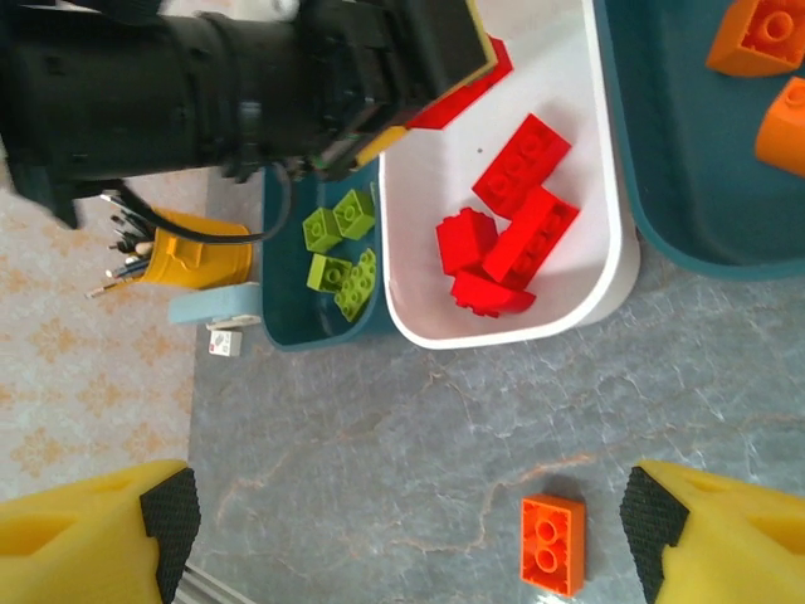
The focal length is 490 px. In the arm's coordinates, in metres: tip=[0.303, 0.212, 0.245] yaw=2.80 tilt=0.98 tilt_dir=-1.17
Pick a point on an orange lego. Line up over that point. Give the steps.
Orange lego: at (781, 137)
Where the gripper would land: (722, 428)
Error right in the picture ~ 0.046 m
Error up in the picture ~ 0.134 m
Picture right, in the arm's axes = (cos(yaw), sin(yaw)) = (cos(2.80), sin(2.80)) = (-0.942, 0.335)
Picture up, in the arm's axes = (-sin(yaw), cos(yaw)) = (-0.335, -0.942)
Move = error right * picture right + error up * picture up = 0.046 * (-0.942, 0.335) + 0.134 * (-0.335, -0.942) = (-0.088, -0.111) m
New position = tip + move = (0.303, 0.212) + (-0.088, -0.111) = (0.215, 0.101) m
Distance to move = sqrt((-0.088)**2 + (-0.111)**2) = 0.142 m
Lined up to begin with (within 0.02 m)? 0.142 >= 0.02, so no
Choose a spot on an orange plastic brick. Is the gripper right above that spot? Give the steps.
Orange plastic brick: at (551, 563)
Where the gripper would land: (722, 428)
Error right in the picture ~ -0.092 m
Error up in the picture ~ -0.079 m
Picture right, in the arm's axes = (cos(yaw), sin(yaw)) = (cos(2.80), sin(2.80)) = (-0.942, 0.335)
Picture up, in the arm's axes = (-sin(yaw), cos(yaw)) = (-0.335, -0.942)
Move = error right * picture right + error up * picture up = -0.092 * (-0.942, 0.335) + (-0.079) * (-0.335, -0.942) = (0.113, 0.044) m
New position = tip + move = (0.303, 0.212) + (0.113, 0.044) = (0.416, 0.256) m
Distance to move = sqrt(0.113**2 + 0.044**2) = 0.121 m
Lined up (within 0.02 m)? 0.121 >= 0.02, so no
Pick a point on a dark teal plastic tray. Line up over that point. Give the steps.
Dark teal plastic tray: at (722, 213)
Where the gripper would land: (722, 428)
Error right in the picture ~ 0.014 m
Error up in the picture ~ 0.112 m
Picture right, in the arm's axes = (cos(yaw), sin(yaw)) = (cos(2.80), sin(2.80)) = (-0.942, 0.335)
Picture up, in the arm's axes = (-sin(yaw), cos(yaw)) = (-0.335, -0.942)
Move = error right * picture right + error up * picture up = 0.014 * (-0.942, 0.335) + 0.112 * (-0.335, -0.942) = (-0.051, -0.101) m
New position = tip + move = (0.303, 0.212) + (-0.051, -0.101) = (0.252, 0.111) m
Distance to move = sqrt((-0.051)**2 + (-0.101)**2) = 0.113 m
Lined up to begin with (within 0.02 m)? 0.113 >= 0.02, so no
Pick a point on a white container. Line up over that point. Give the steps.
White container: at (432, 170)
Where the gripper would land: (722, 428)
Error right in the picture ~ -0.174 m
Error up in the picture ~ 0.193 m
Picture right, in the arm's axes = (cos(yaw), sin(yaw)) = (cos(2.80), sin(2.80)) = (-0.942, 0.335)
Picture up, in the arm's axes = (-sin(yaw), cos(yaw)) = (-0.335, -0.942)
Move = error right * picture right + error up * picture up = -0.174 * (-0.942, 0.335) + 0.193 * (-0.335, -0.942) = (0.099, -0.240) m
New position = tip + move = (0.303, 0.212) + (0.099, -0.240) = (0.402, -0.028) m
Distance to move = sqrt(0.099**2 + (-0.240)**2) = 0.260 m
Lined up to begin with (within 0.02 m)? 0.260 >= 0.02, so no
